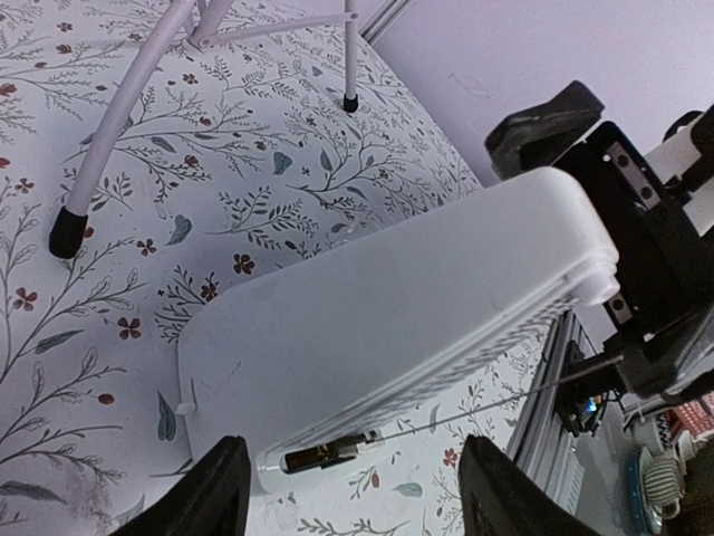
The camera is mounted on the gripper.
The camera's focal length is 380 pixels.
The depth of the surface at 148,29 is 12.1 inches.
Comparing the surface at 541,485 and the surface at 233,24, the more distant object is the surface at 233,24.
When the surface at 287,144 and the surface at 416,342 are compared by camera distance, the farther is the surface at 287,144.
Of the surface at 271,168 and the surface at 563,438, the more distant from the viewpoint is the surface at 563,438.
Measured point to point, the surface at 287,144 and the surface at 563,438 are 19.7 inches apart.
